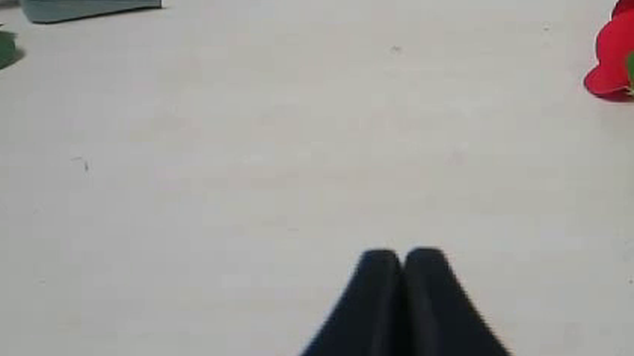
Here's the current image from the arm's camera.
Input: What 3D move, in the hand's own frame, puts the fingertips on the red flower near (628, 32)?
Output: 0.137 meters right, 0.040 meters down and 0.326 meters forward.
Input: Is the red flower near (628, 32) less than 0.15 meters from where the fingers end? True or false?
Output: False.
